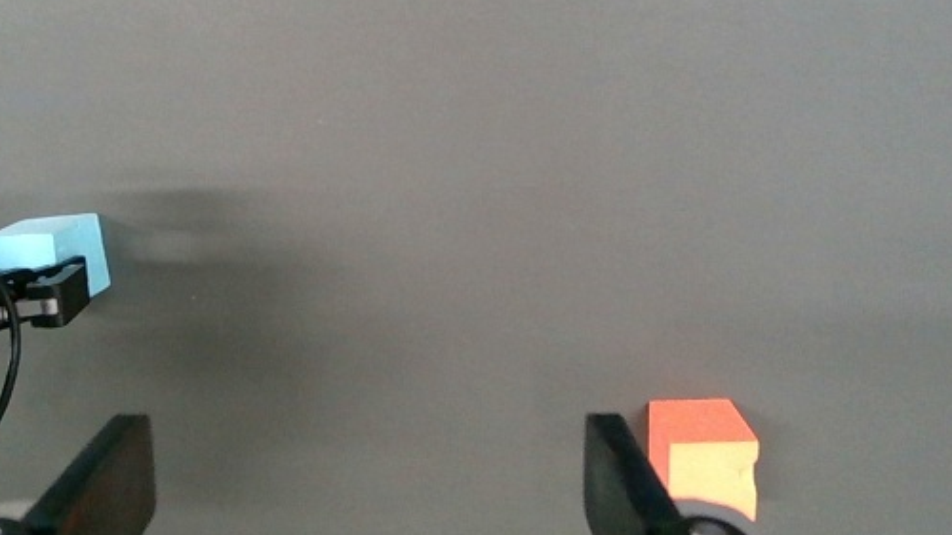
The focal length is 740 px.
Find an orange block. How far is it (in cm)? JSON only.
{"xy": [703, 454], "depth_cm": 50.6}
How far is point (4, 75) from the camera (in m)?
0.550
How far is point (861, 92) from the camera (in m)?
0.507
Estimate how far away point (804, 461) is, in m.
0.563
